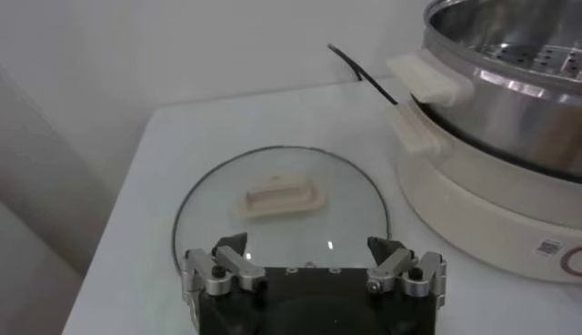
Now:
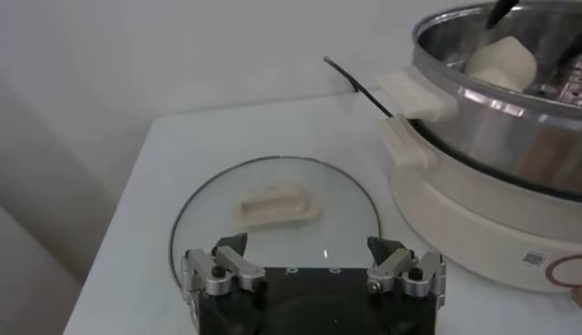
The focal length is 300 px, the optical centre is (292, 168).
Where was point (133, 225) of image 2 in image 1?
[134, 216]
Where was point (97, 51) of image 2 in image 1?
[95, 39]
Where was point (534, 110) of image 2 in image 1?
[554, 90]
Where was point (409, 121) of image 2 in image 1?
[420, 107]
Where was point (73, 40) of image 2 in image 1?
[69, 27]
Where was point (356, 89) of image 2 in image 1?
[359, 78]
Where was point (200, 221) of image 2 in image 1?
[203, 212]
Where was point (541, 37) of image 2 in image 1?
[559, 21]
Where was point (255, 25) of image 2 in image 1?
[257, 12]
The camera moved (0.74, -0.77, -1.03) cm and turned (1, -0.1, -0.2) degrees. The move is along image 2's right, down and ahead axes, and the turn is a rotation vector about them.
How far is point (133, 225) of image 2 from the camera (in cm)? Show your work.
Same point in image 1: (134, 216)
Lens distortion: small
Corrected for the turn = (134, 216) rotated by (-1, 0.1, 0.2) degrees = (134, 221)
Disparity in y = 221 − 225 = -4 px, too small to triangulate
Depth ≈ 42.3 cm
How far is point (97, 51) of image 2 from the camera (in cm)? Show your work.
Same point in image 1: (95, 39)
Lens distortion: small
Corrected for the turn = (95, 39) rotated by (-1, 0.1, 0.2) degrees = (98, 45)
Disparity in y = 45 − 51 = -6 px, too small to triangulate
Depth ≈ 53.2 cm
